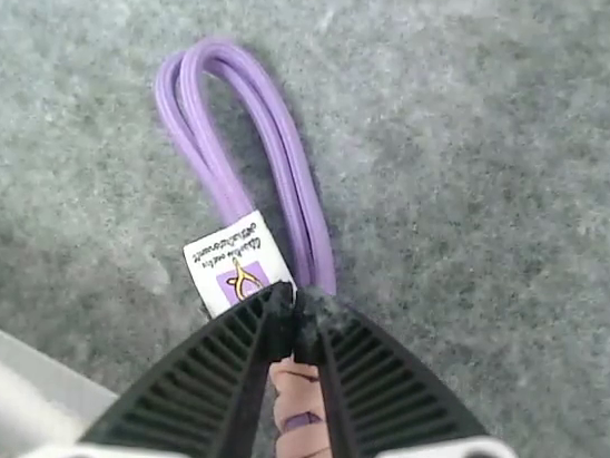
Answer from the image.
Any idea how far the spot at x=334, y=139 is from the purple loop strap @ x=292, y=176 in centimeters?

Roughly 1.7cm.

Please tell me the depth of the purple loop strap @ x=292, y=176 as seen from the camera. (in centimeters)

Roughly 14.1cm.

Depth to the spot at x=505, y=26, please. (in centimeters)

Roughly 14.6cm.

The spot at x=64, y=222 — depth in centimeters?

Roughly 15.0cm.

